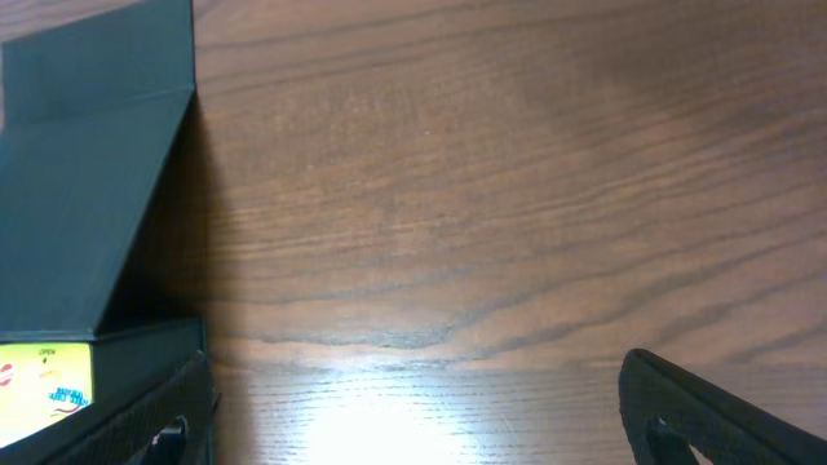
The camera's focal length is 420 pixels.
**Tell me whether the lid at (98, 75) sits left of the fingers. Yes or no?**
yes

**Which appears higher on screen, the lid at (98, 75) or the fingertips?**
In the photo, the lid at (98, 75) appears higher than the fingertips.

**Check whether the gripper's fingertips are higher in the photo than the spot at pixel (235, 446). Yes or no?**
Yes.

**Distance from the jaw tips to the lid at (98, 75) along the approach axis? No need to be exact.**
28 centimeters more.

